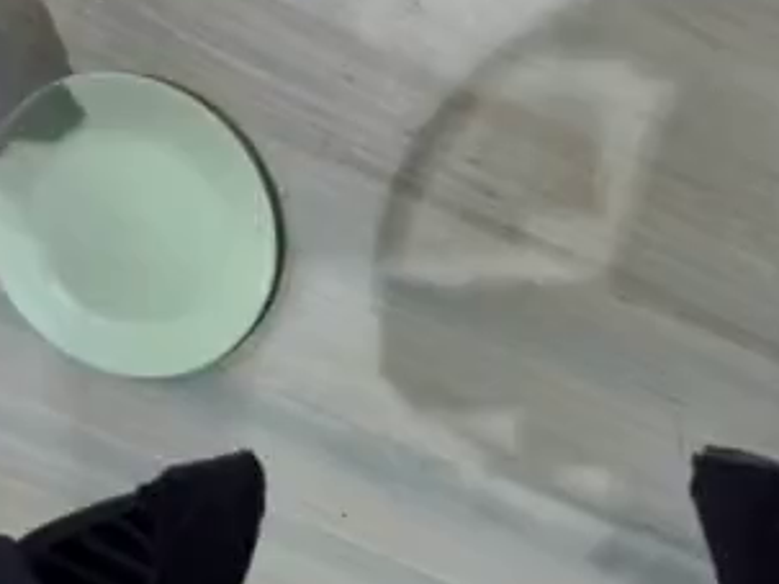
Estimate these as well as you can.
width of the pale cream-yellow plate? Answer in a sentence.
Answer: I'd put it at 11.8 cm.
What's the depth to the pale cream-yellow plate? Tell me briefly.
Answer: Roughly 35.9 cm from the viewpoint.
